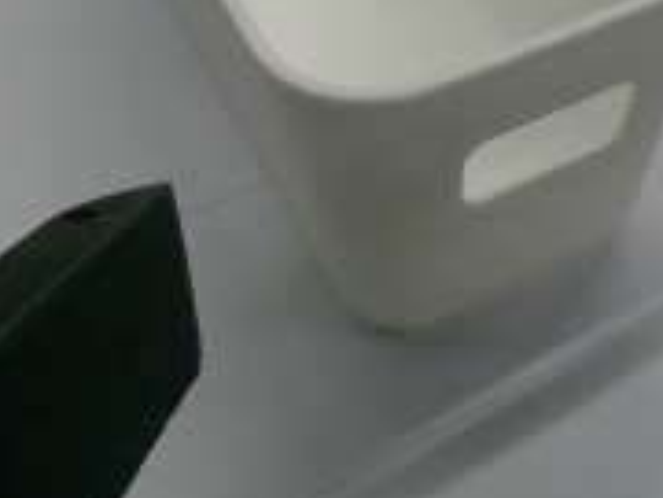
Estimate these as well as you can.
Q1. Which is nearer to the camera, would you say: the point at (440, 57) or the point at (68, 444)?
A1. The point at (68, 444)

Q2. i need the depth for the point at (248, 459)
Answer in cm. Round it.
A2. 20 centimetres

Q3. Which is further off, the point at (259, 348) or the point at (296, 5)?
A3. The point at (296, 5)

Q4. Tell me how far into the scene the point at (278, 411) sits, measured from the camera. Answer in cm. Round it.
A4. 21 centimetres

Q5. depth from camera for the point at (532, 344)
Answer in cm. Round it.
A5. 20 centimetres

